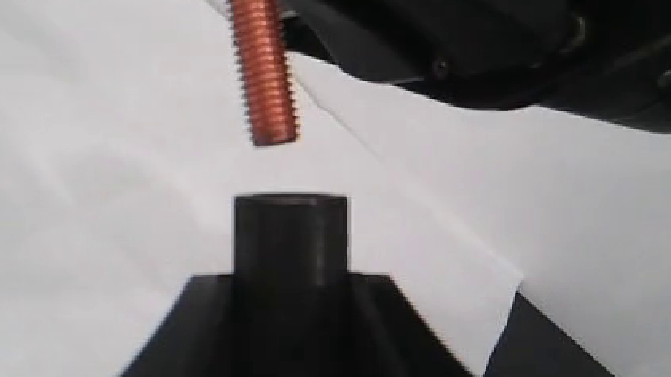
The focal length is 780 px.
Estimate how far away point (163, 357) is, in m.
0.090
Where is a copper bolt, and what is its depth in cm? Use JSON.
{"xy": [251, 38], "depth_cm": 12.1}
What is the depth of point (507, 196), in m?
0.718
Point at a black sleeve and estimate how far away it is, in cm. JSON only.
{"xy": [290, 253], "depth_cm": 10.6}
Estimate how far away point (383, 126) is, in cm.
75.9
